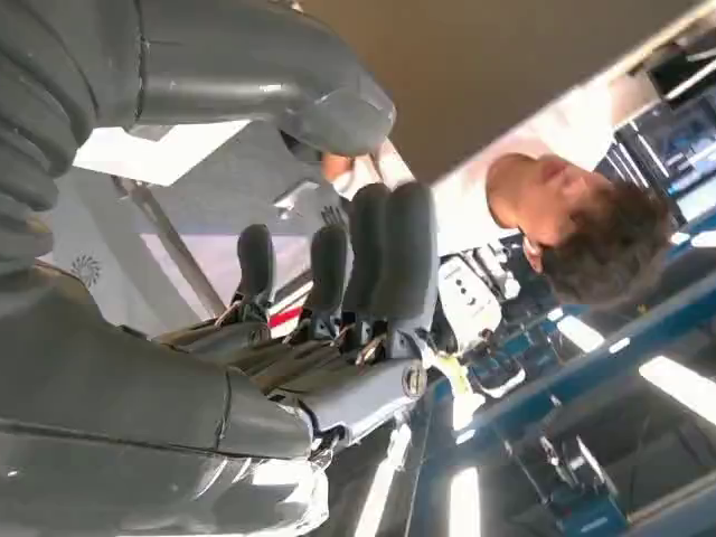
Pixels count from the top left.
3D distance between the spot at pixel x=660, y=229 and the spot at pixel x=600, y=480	1.76 metres
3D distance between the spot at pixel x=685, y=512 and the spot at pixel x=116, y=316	2.37 metres
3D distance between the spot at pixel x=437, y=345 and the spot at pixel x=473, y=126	1.81 metres
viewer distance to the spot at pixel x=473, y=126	0.33 metres
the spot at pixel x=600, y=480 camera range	1.98 metres
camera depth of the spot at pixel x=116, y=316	1.34 metres
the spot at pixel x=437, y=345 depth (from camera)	2.07 metres
